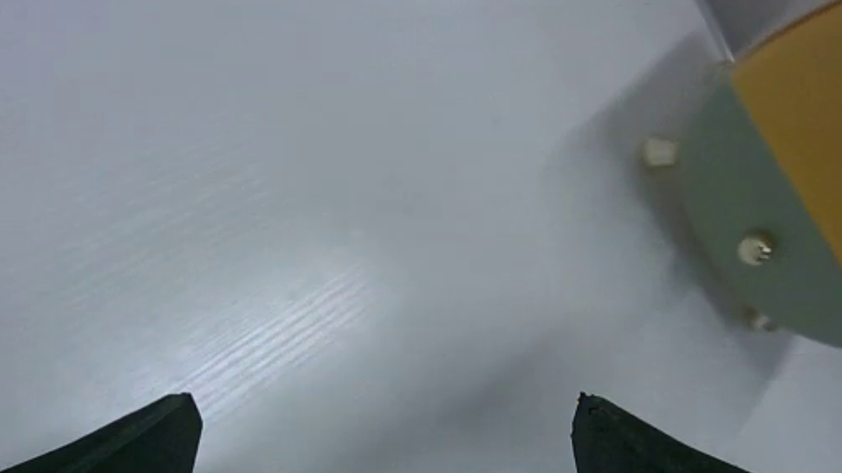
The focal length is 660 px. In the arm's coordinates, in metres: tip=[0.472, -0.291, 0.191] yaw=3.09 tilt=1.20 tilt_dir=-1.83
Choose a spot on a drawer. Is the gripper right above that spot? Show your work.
Drawer: pixel (836, 96)
Going straight down, the gripper lands at: (215, 463)
Offset right in the image ≈ 0.281 m
Offset up in the image ≈ 0.191 m
Image right, in the arm's axes = (cos(yaw), sin(yaw)) = (cos(3.09), sin(3.09)) = (-0.999, 0.052)
Image up, in the arm's axes = (-sin(yaw), cos(yaw)) = (-0.052, -0.999)
Move = offset right · image right + offset up · image up = 0.281 · (-0.999, 0.052) + 0.191 · (-0.052, -0.999) = (-0.291, -0.176) m
Target = tip + move = (0.472, -0.291) + (-0.291, -0.176) = (0.181, -0.467) m
Length of the move = √((-0.291)² + (-0.176)²) = 0.340 m
Lined up (within 0.02 m)? 0.340 ≥ 0.02, so no
